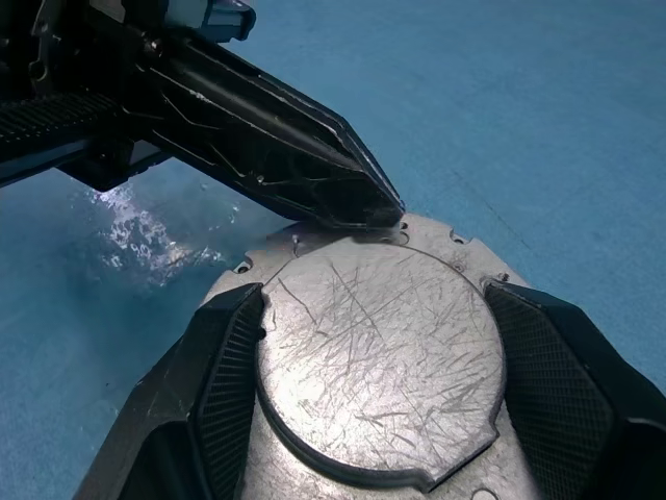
(1) How far is the point at (x=301, y=220) from where the picture was taken? No need to be exact. Reply in plain English.
Solution: The image puts the point at (x=301, y=220) at a depth of 5 in.
(2) How far apart are the point at (x=301, y=220) and the point at (x=561, y=104) in real space, point to point? No need to be exact. Reply in plain English.
Solution: The Euclidean distance from the point at (x=301, y=220) to the point at (x=561, y=104) measures 8 in.
(3) Tell me the distance between the camera and the point at (x=561, y=104). No need to be exact. Reply in plain English.
Solution: The camera sees the point at (x=561, y=104) at a depth of 9 in.
(4) Depth reading at the point at (x=293, y=321)? No need to be exact. Reply in plain English.
Solution: In camera coordinates, the point at (x=293, y=321) has a depth of 4 in.
